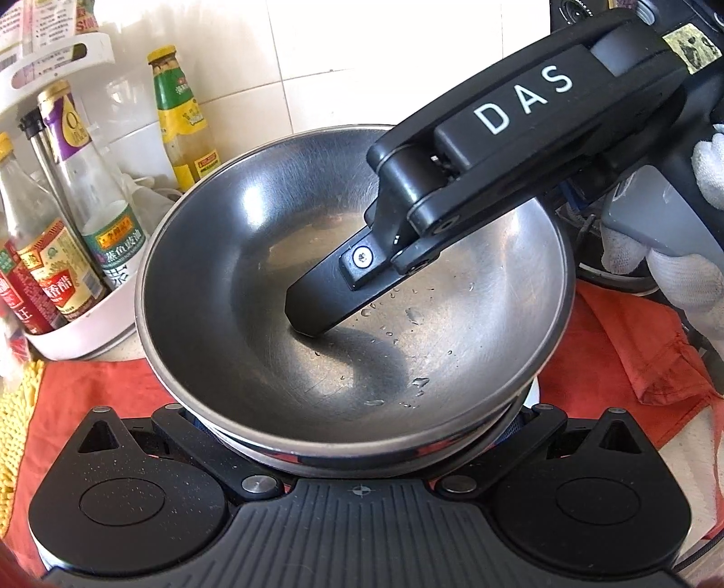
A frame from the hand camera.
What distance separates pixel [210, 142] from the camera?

44.1 centimeters

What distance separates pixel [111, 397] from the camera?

24.4 centimeters

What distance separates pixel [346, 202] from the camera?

15.3 centimeters

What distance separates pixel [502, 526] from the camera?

4.7 centimeters

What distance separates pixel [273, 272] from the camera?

14.5 centimeters

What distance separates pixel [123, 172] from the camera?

48.0 centimeters

